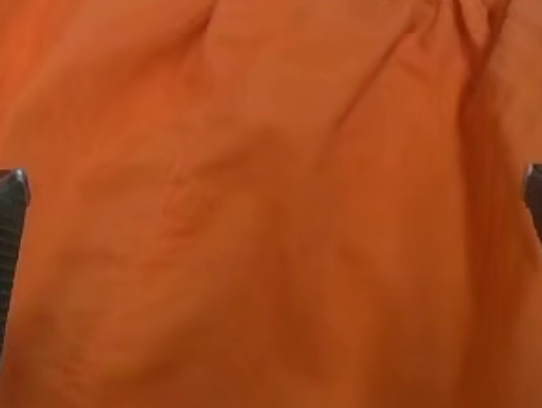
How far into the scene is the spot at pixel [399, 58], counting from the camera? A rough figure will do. 21 centimeters.
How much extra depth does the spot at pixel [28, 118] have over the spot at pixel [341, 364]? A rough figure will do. 3 centimeters.
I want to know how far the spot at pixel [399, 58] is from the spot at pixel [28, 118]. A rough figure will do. 10 centimeters.
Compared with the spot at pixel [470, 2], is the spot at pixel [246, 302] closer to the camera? Yes.
